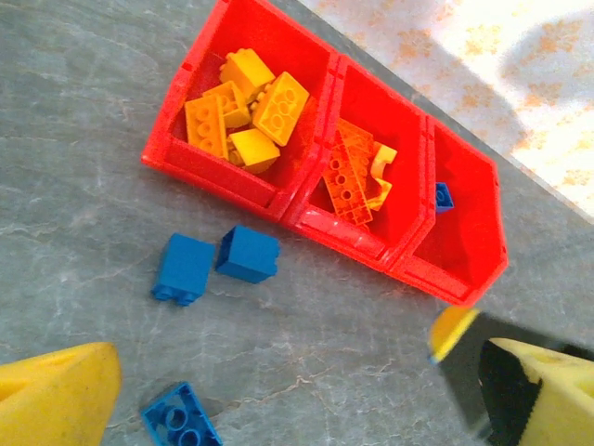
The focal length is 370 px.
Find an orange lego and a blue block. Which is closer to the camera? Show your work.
Orange lego: at (279, 106), depth ≈ 33.2 cm
Blue block: at (248, 255), depth ≈ 28.3 cm
Compare the depths: 28.3 < 33.2
Closer to the camera: blue block
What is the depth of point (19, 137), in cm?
25.9
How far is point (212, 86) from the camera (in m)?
0.361
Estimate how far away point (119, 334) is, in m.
0.248
